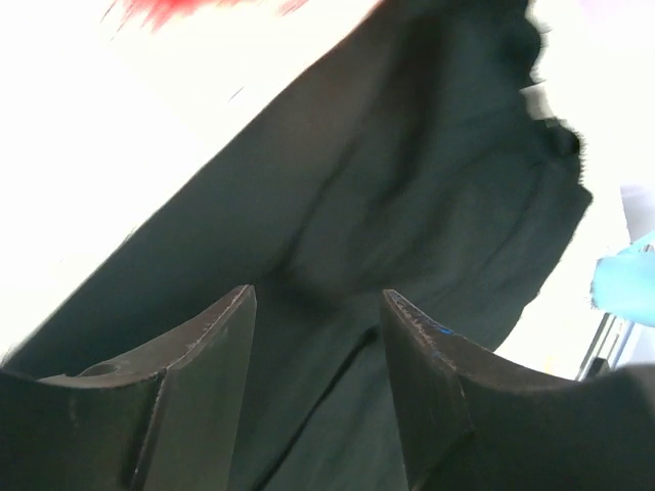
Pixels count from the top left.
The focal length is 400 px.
Input: Can you measure the point at (x=515, y=54) to the point at (x=504, y=162)? Use mm.
Output: 73 millimeters
Input: Tell me how far it is between the point at (x=351, y=394) and the point at (x=289, y=39). Use mm.
Output: 185 millimeters
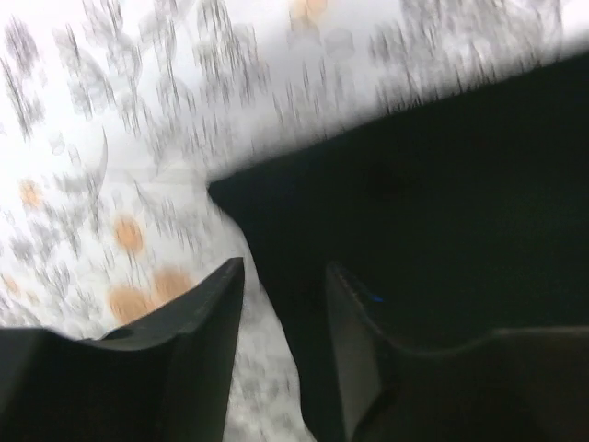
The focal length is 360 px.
Input: Can you measure the point at (x=17, y=281) to the point at (x=238, y=414)? Use mm.
Output: 180 millimeters
Input: Tell me how far it is between the point at (x=183, y=357) and the point at (x=119, y=164). Use mm.
Output: 140 millimeters
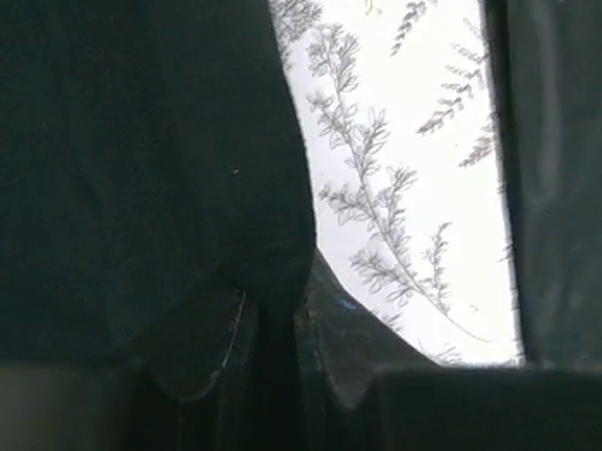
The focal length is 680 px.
Input: Can you measure the point at (x=472, y=151) to the point at (x=182, y=182)? Use mm.
Output: 113 millimeters
Input: Tell me how far it is between the point at (x=172, y=91) and the point at (x=24, y=222). Use mm.
Output: 60 millimeters
